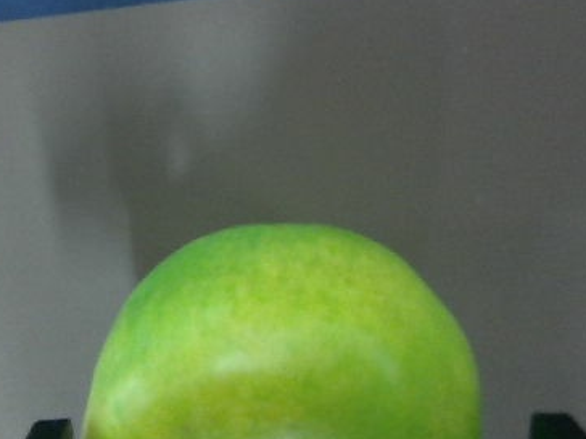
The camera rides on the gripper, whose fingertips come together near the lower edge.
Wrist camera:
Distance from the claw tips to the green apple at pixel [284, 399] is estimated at 3.9 centimeters.
